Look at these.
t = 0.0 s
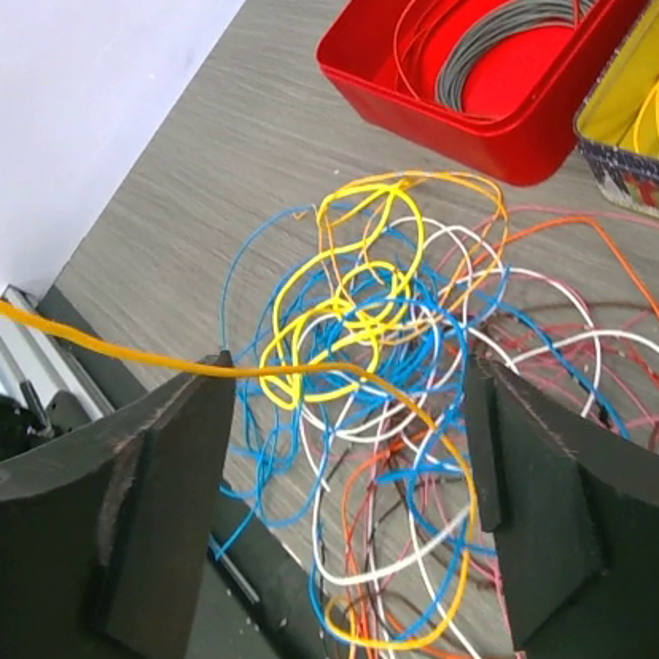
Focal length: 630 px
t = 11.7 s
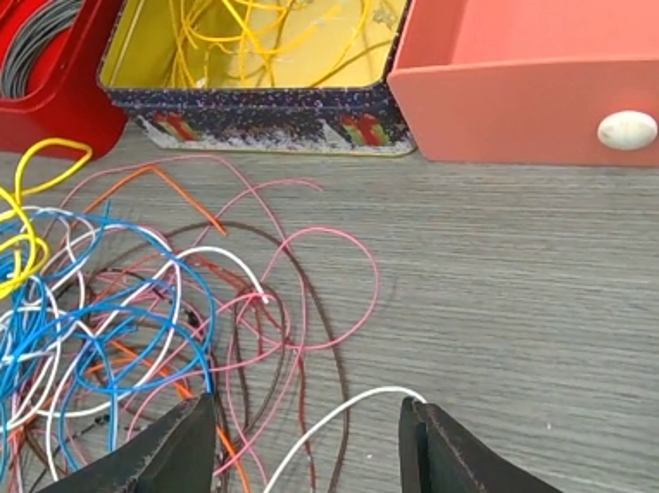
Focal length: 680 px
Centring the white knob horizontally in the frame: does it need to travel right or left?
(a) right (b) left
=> (b)
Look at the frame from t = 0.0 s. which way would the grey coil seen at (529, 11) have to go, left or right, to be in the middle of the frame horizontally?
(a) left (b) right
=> (a)
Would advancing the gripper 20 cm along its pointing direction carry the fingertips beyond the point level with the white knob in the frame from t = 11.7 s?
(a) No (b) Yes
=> (b)
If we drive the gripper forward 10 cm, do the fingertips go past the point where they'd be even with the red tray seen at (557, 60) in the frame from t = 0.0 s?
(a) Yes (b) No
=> (b)
